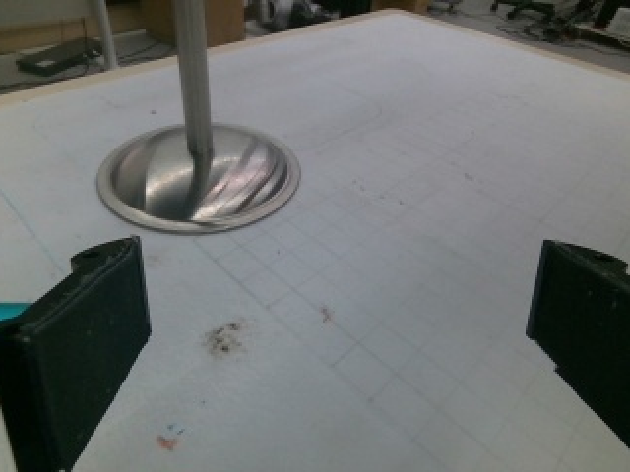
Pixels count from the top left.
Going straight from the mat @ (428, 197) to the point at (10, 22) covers 1.95 meters.
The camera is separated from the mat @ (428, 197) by 0.32 meters.
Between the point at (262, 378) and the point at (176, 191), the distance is 0.15 meters.
